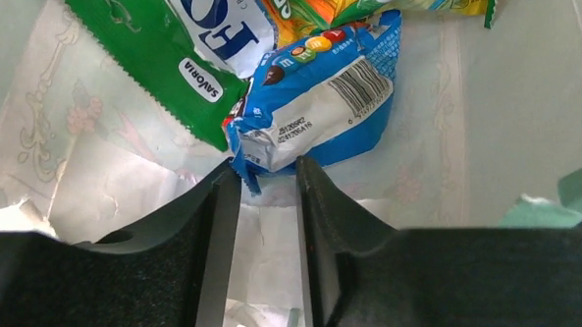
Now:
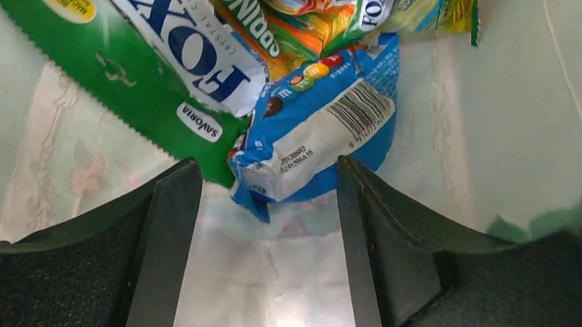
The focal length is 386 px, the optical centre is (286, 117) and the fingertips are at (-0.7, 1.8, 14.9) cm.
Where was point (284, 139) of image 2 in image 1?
[284, 109]
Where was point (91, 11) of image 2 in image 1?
out of view
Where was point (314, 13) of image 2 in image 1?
out of view
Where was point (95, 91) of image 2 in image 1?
[98, 32]
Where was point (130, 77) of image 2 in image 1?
[134, 22]
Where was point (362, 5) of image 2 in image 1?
out of view
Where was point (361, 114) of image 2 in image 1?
[361, 91]
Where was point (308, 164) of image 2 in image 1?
[306, 136]
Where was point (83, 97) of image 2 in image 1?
[85, 37]
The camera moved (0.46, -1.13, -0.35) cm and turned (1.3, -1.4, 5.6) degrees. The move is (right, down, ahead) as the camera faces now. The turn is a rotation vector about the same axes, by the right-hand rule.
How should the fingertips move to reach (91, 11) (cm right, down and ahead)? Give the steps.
In image 1: out of view, so can't triangulate
Estimated depth ≈ 13.1 cm
Right of the camera = (x - centre x) · depth / focal length = (91 - 286) · 13.1 / 386 = -6.6 cm
Down from the camera = (y - centre y) · depth / focal length = (11 - 117) · 13.1 / 386 = -3.6 cm
From the fingertips = (right, down, depth) - fingertips = (-6.6, -3.6, 13.1) - (-0.7, 1.8, 14.9) = (-5.9, -5.4, -1.8) cm
Between the fingers? no
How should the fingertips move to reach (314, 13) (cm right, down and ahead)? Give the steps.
In image 1: out of view, so can't triangulate
Estimated depth ≈ 15.4 cm
Right of the camera = (x - centre x) · depth / focal length = (314 - 286) · 15.4 / 386 = 1.1 cm
Down from the camera = (y - centre y) · depth / focal length = (13 - 117) · 15.4 / 386 = -4.1 cm
From the fingertips = (right, down, depth) - fingertips = (1.1, -4.1, 15.4) - (-0.7, 1.8, 14.9) = (1.8, -5.9, 0.5) cm
Between the fingers? no
